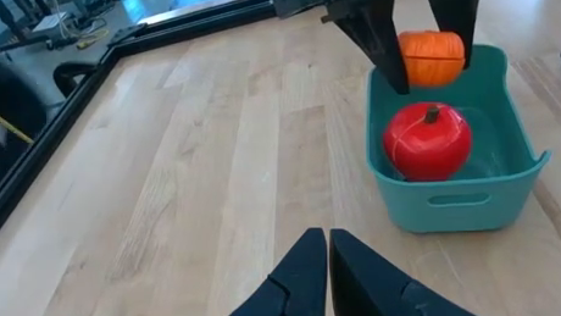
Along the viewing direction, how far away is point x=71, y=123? 53.9 cm
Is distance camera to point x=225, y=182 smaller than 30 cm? nope
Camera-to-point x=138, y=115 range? 50.4 cm
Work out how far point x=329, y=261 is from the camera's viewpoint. 9.4 cm
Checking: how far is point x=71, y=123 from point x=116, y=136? 10.3 cm
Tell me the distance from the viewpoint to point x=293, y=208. 31.2 cm
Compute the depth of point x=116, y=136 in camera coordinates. 48.1 cm
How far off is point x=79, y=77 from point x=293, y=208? 48.3 cm
